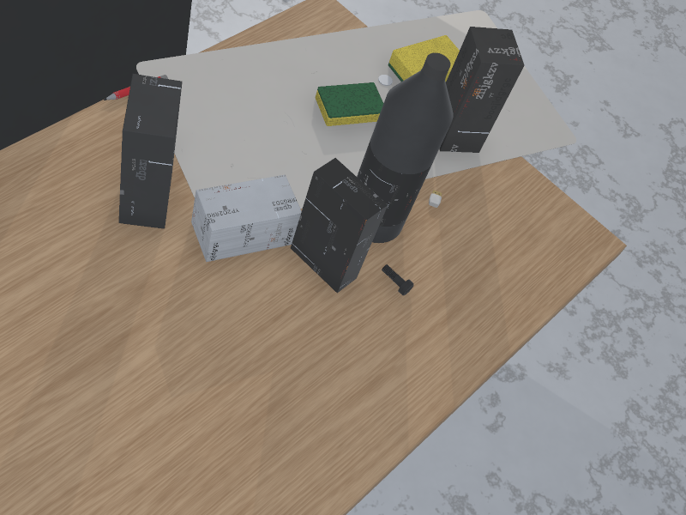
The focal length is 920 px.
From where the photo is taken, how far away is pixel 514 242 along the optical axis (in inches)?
53.72

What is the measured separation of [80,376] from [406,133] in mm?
491

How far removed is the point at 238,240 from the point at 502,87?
449mm

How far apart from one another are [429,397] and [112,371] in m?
0.399

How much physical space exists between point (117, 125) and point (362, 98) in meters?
0.376

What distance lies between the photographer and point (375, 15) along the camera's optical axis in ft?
9.068

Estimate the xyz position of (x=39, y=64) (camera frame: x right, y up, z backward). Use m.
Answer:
(-0.565, 0.359, -1.708)

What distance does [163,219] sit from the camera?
1221 millimetres

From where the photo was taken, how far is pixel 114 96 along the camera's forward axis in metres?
1.340

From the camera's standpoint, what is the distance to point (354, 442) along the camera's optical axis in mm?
1124

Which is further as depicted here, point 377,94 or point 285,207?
point 377,94

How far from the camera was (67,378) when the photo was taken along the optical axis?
108.8cm

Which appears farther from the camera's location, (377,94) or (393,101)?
(377,94)

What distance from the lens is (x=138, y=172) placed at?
3.744 feet

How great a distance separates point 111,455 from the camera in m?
1.048

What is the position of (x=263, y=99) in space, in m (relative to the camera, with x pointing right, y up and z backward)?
(-0.122, 0.243, -1.415)

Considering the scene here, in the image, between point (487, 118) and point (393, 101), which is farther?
point (487, 118)
